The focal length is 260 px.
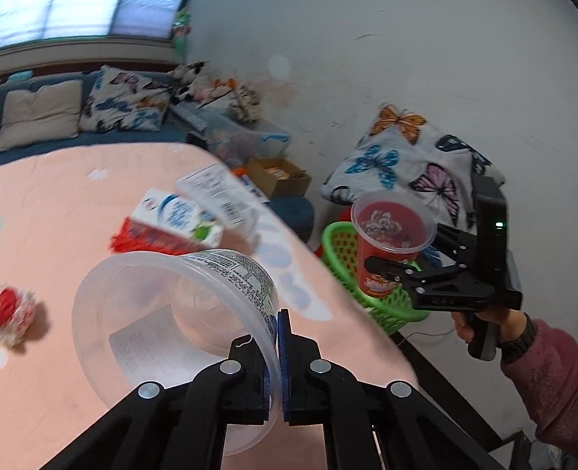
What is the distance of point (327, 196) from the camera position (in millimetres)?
971

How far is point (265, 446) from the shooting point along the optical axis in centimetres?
16.4

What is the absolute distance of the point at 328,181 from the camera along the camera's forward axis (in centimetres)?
99.6

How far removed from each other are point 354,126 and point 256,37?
0.951m

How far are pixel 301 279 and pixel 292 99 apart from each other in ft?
3.985

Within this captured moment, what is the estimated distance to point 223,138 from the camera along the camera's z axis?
123.6 centimetres

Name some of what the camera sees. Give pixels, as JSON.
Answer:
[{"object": "clear tub", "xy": [169, 323]}]

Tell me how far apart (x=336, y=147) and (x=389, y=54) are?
537mm

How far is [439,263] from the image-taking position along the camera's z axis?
28.49 inches

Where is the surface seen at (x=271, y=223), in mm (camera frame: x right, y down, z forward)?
(-30, -20, 450)

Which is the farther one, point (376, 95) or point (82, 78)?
point (82, 78)

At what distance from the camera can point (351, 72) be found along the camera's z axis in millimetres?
1027

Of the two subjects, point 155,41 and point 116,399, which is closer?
point 116,399

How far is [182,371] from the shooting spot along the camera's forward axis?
0.127 metres

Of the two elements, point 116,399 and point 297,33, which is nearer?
point 116,399

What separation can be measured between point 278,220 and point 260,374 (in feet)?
1.298

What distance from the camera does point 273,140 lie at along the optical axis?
3.952ft

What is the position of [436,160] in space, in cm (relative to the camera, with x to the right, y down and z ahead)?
(49.4, -25.1, 74.2)
